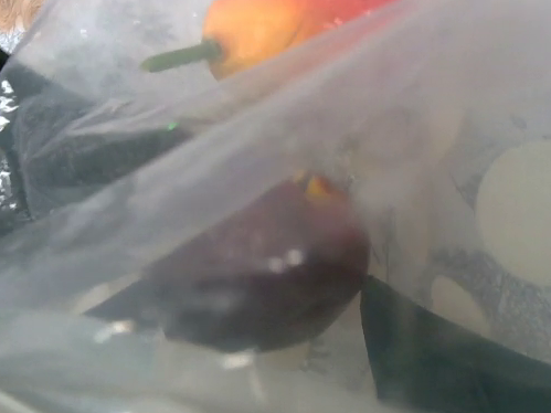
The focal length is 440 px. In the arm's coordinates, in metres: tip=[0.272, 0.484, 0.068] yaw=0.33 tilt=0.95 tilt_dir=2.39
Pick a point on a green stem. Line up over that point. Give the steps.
Green stem: at (149, 65)
Where the gripper would land: (303, 275)
Gap right in the picture ≈ -0.092 m
Gap up in the picture ≈ 0.100 m
Picture right, in the arm's axes = (cos(yaw), sin(yaw)) = (cos(0.33), sin(0.33)) = (0.946, 0.324)
Picture up, in the arm's axes = (-sin(yaw), cos(yaw)) = (-0.324, 0.946)
Move = gap right × picture right + gap up × picture up = -0.092 × (0.946, 0.324) + 0.100 × (-0.324, 0.946) = (-0.119, 0.065) m
Goal = tip + move = (0.272, 0.484) + (-0.119, 0.065) = (0.153, 0.549) m
Length of the move = √((-0.119)² + 0.065²) = 0.136 m
Lined up to begin with (within 0.02 m)? 0.136 ≥ 0.02, so no
